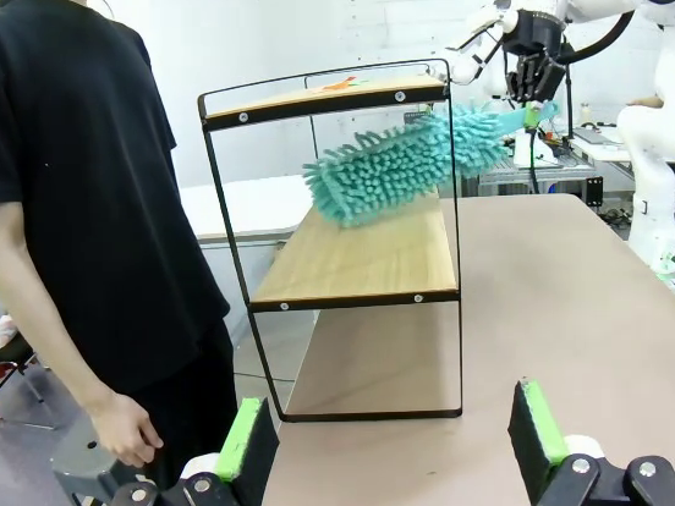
Please tell me the depth of point [526, 436] as seen from the camera. [mm] 114
Please tell me the depth of point [195, 154] as seen from the camera. [mm] 2159
Please tell me the depth of point [11, 368] as seen from the camera. [mm] 1803
Please tell me the depth of point [478, 359] as seen from the camera. [mm] 527
Please tell me the depth of point [296, 466] as seen from the camera. [mm] 416
Please tell me the depth of point [83, 432] as seen from the camera. [mm] 1062
